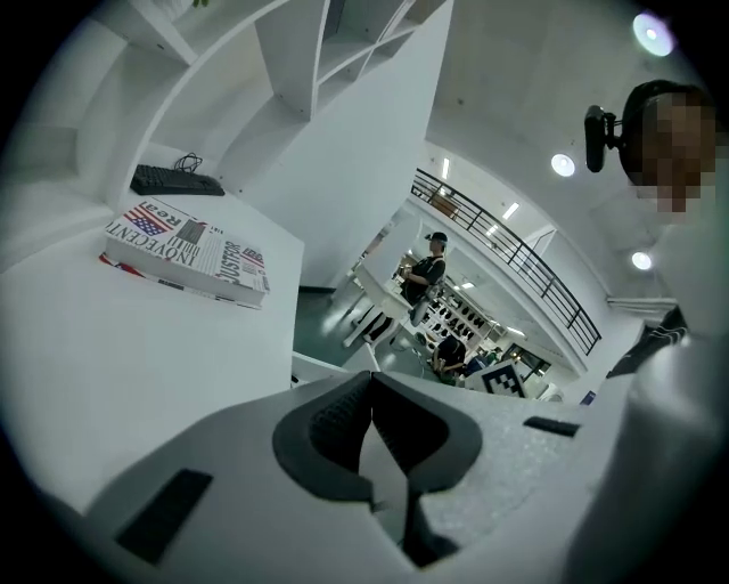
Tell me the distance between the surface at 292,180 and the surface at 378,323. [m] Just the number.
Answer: 1.92
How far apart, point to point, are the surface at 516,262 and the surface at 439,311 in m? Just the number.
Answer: 2.38
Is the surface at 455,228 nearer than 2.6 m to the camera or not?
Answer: no
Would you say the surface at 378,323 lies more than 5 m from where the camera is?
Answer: no
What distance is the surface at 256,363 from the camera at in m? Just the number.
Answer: 0.18
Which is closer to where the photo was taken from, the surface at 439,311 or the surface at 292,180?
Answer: surface at 292,180
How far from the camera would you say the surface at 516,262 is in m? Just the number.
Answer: 3.48
